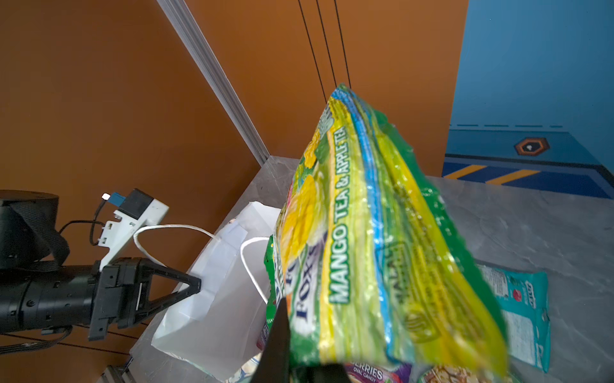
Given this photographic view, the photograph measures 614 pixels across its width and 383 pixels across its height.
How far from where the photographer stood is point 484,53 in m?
0.348

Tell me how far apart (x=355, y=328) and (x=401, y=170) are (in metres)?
0.049

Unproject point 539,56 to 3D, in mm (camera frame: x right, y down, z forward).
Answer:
(358, -180, 321)

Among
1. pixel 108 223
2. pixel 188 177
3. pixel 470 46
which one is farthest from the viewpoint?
pixel 188 177

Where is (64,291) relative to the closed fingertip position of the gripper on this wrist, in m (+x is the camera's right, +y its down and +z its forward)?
(-0.240, 0.052, 0.127)

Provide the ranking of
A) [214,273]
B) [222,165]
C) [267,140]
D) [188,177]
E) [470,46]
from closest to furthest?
[214,273], [470,46], [188,177], [222,165], [267,140]

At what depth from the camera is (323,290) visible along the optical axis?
0.064m

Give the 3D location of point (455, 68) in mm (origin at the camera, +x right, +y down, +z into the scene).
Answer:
(275, -194, 379)

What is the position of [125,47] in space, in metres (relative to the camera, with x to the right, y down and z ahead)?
(-0.401, -0.298, 0.495)

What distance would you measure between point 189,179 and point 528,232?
834 mm

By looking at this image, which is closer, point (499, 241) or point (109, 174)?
point (499, 241)

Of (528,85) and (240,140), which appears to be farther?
(240,140)

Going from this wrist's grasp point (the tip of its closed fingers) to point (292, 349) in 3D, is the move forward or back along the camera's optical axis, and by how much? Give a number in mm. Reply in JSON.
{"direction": "back", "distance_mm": 31}

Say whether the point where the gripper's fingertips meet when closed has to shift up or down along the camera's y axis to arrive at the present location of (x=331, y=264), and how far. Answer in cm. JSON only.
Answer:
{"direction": "up", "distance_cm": 2.8}

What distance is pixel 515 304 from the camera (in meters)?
0.349

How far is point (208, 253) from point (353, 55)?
44.4cm

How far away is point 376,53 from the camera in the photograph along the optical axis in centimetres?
42.4

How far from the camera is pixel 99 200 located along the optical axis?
50.5 centimetres

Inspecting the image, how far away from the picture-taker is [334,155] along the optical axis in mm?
87

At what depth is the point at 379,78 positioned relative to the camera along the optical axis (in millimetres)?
454

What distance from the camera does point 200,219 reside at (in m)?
0.719

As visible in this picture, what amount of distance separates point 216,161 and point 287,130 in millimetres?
262

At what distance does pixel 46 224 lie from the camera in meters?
0.212

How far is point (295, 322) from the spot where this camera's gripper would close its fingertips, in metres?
0.031

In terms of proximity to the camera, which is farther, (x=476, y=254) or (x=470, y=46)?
(x=476, y=254)

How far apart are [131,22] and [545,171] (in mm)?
940

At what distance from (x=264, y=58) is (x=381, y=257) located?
608 millimetres
